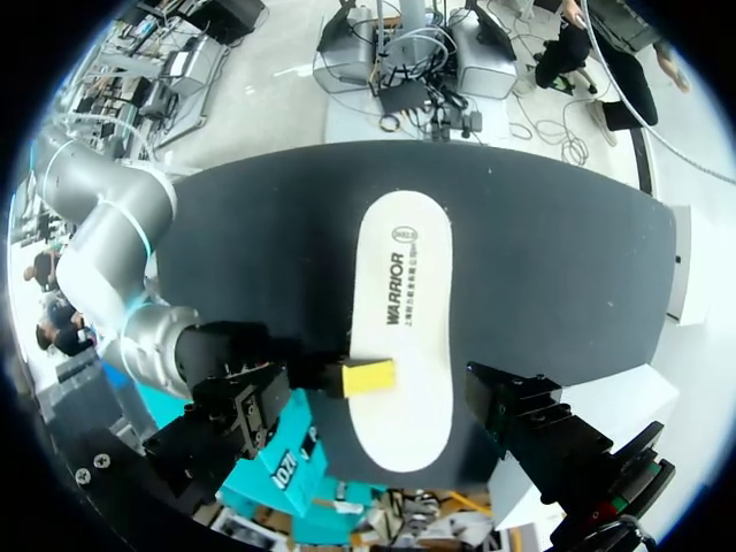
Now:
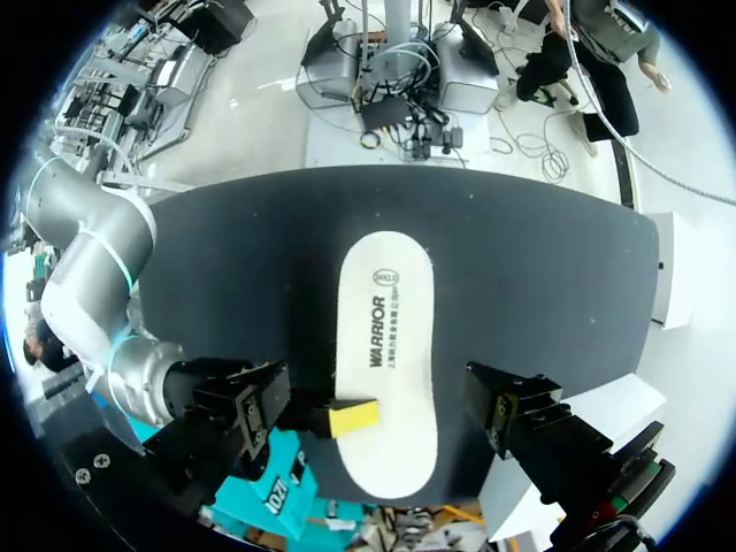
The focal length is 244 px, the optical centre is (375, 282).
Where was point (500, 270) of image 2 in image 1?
[519, 245]
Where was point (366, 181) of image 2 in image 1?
[385, 154]
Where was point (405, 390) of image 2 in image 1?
[421, 352]
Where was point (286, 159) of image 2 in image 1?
[306, 141]
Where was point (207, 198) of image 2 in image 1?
[227, 174]
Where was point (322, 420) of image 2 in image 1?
[335, 378]
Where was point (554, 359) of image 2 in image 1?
[571, 341]
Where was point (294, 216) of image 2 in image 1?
[314, 188]
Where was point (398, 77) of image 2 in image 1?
[415, 62]
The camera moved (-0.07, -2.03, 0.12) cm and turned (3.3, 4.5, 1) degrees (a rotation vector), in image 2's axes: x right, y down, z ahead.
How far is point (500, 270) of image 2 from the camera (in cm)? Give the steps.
Same point in image 1: (519, 245)
Lens distortion: too large to triangulate
Depth: about 29.4 cm
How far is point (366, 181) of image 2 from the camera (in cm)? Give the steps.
Same point in image 1: (385, 154)
Lens distortion: too large to triangulate
Depth: about 29.3 cm
